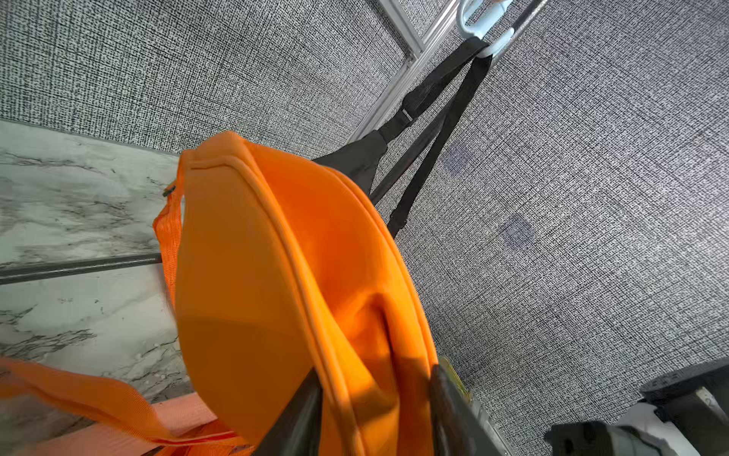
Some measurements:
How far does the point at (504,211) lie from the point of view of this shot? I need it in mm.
Roughly 608 millimeters from the viewpoint.

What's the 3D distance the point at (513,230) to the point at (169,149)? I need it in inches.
My estimate is 29.6 inches.

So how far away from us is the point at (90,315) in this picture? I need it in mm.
Close to 271 millimeters.

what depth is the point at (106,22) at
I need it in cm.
Looks like 35.0 centimeters.

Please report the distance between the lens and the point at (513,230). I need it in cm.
About 60.0 centimeters from the camera.

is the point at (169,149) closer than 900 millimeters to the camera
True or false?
True.

